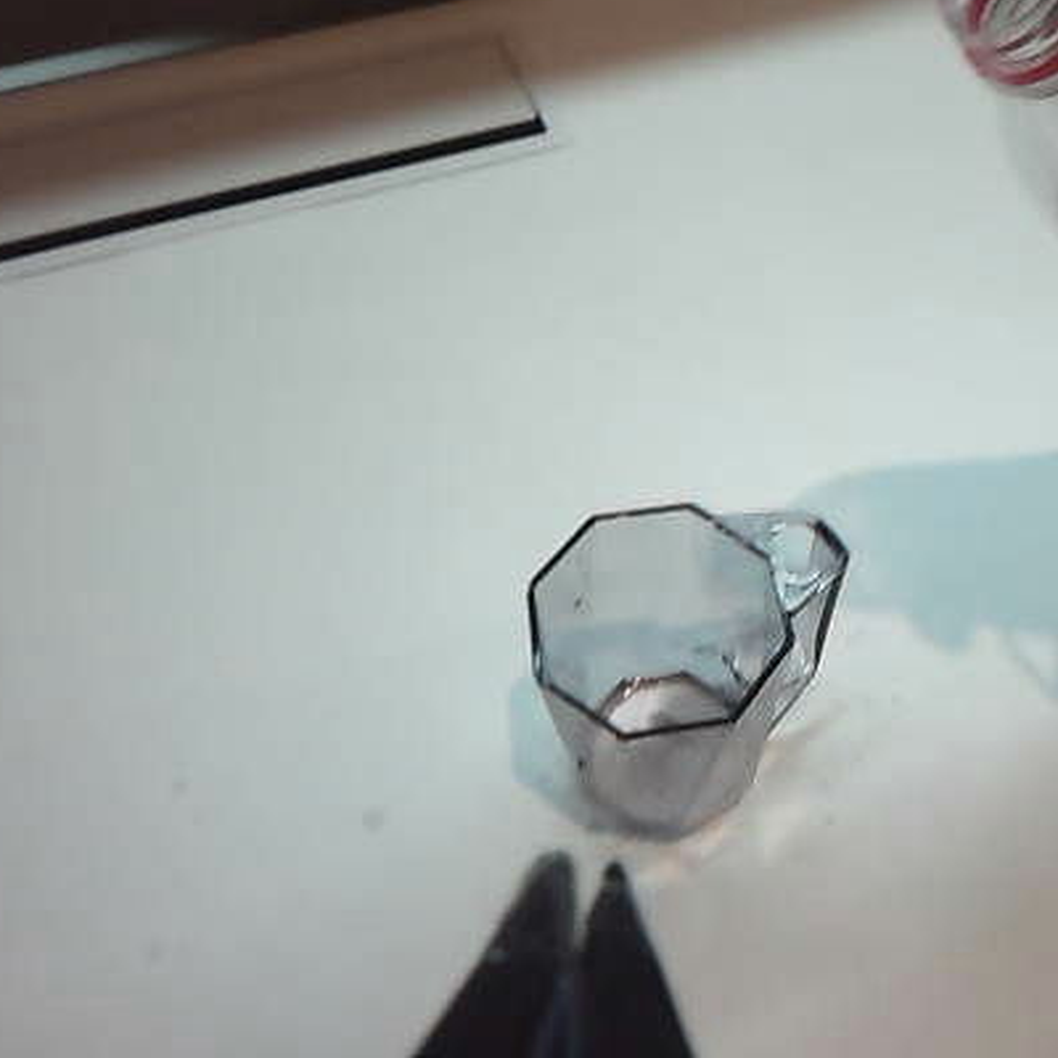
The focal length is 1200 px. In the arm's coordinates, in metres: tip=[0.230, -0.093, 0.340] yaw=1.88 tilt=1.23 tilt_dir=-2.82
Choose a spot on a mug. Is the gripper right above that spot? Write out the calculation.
Mug: at (675, 670)
Going straight down, the gripper lands: below the picture
Error right in the picture ≈ -0.009 m
Error up in the picture ≈ 0.190 m
Picture right, in the arm's axes = (cos(yaw), sin(yaw)) = (cos(1.88), sin(1.88)) = (-0.304, 0.953)
Picture up, in the arm's axes = (-sin(yaw), cos(yaw)) = (-0.953, -0.304)
Move = error right × picture right + error up × picture up = -0.009 × (-0.304, 0.953) + 0.190 × (-0.953, -0.304) = (-0.178, -0.066) m
New position = tip + move = (0.230, -0.093) + (-0.178, -0.066) = (0.052, -0.159) m
Distance to move = √((-0.178)² + (-0.066)²) = 0.190 m
Lined up (within 0.02 m)? 0.190 ≥ 0.02, so no
